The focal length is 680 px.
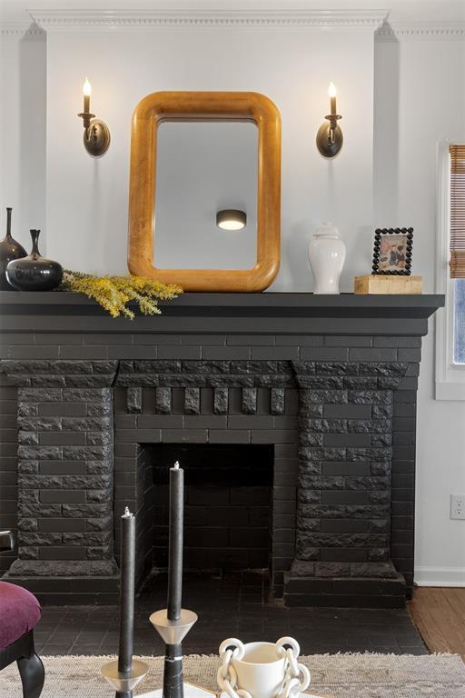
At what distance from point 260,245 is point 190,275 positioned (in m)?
0.32

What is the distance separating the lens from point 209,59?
303 centimetres

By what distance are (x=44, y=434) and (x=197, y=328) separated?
80 cm

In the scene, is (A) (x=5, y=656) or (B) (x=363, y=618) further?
(B) (x=363, y=618)

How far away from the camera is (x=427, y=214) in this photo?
314 centimetres

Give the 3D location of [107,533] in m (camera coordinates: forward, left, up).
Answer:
(2.91, 0.53, -0.79)

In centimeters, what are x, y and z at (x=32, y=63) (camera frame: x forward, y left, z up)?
(317, 93, 133)

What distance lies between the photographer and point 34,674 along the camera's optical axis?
1.89 metres

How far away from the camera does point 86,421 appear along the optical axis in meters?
2.89

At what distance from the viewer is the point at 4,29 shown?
3.14 m

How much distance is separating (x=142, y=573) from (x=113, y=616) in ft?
1.08

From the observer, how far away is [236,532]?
10.7ft

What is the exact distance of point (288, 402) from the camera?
2.93m

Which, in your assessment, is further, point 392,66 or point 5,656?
point 392,66

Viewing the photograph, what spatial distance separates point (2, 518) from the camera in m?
3.02

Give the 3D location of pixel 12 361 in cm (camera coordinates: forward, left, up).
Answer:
(287, 93, -5)

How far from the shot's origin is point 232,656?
1221mm

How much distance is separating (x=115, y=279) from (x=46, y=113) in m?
0.96

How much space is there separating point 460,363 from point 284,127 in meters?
1.34

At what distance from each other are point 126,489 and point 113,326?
708mm

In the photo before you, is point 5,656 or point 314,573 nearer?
point 5,656
